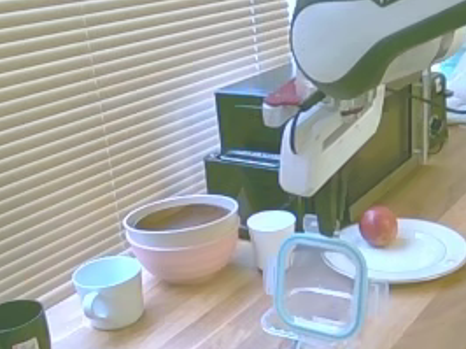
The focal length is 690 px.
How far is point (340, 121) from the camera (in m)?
0.729
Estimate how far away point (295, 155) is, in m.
0.690
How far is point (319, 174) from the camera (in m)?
0.716
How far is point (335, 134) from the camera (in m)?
0.731
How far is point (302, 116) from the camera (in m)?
0.673
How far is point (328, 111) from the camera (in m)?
0.709
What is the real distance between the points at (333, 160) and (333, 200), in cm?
7.0
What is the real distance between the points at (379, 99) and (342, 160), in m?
0.103
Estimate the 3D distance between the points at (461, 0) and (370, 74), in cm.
9.7
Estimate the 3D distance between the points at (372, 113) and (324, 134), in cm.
13.1
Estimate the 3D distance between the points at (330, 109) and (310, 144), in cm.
5.7
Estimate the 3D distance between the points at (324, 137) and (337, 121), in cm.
2.5
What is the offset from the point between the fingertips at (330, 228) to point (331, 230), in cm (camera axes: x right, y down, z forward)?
0.2, 0.3, -1.0
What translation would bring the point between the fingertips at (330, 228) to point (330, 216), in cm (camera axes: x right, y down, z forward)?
-0.1, -1.3, -2.5
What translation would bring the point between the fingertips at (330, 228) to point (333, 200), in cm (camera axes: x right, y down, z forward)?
0.2, -3.0, -4.5
